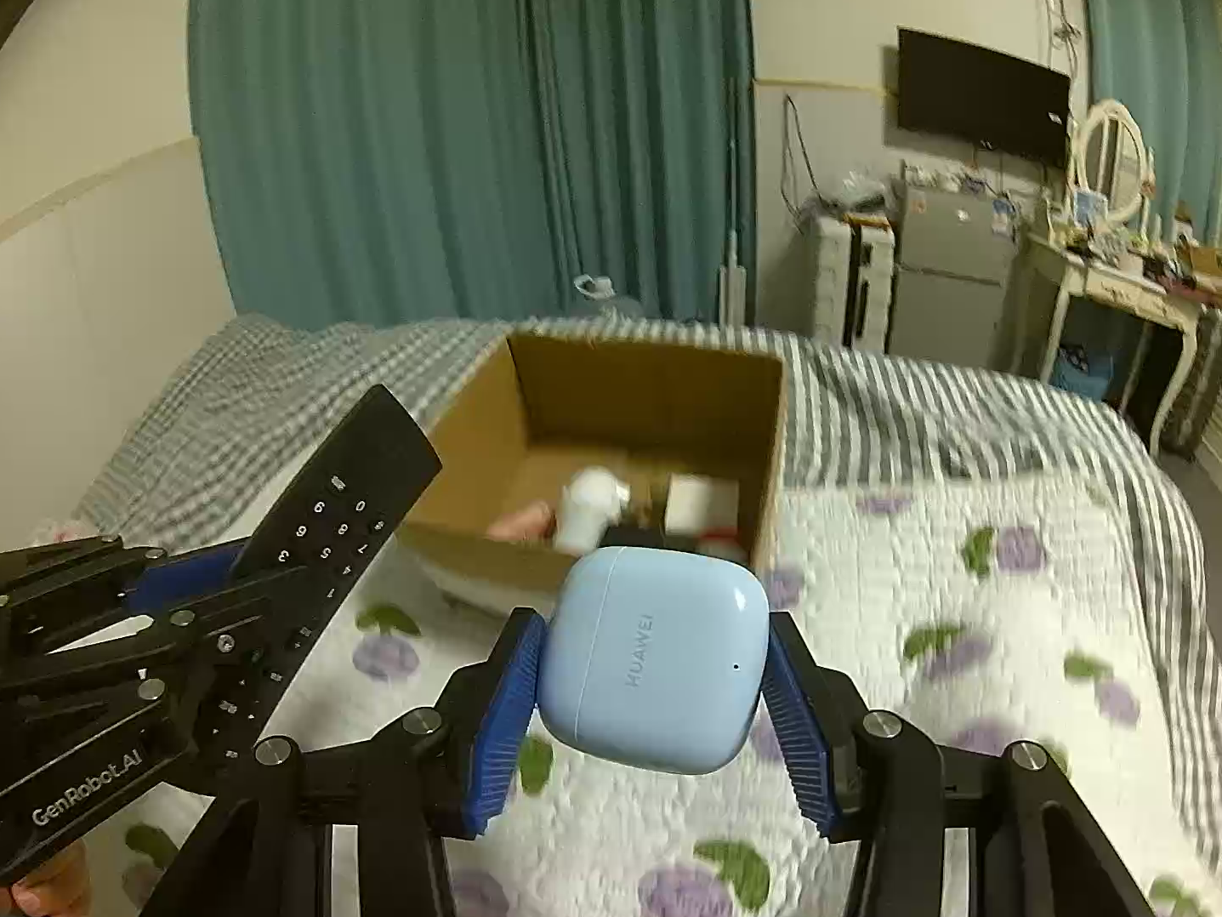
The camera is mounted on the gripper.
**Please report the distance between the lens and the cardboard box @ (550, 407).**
43.9 centimeters

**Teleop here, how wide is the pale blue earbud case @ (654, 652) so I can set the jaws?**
4.4 centimeters

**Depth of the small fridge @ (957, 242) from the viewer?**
140.1 centimeters

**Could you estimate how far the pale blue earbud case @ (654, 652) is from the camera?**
10.0 centimeters

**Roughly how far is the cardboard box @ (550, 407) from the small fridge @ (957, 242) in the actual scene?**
164.7 centimeters

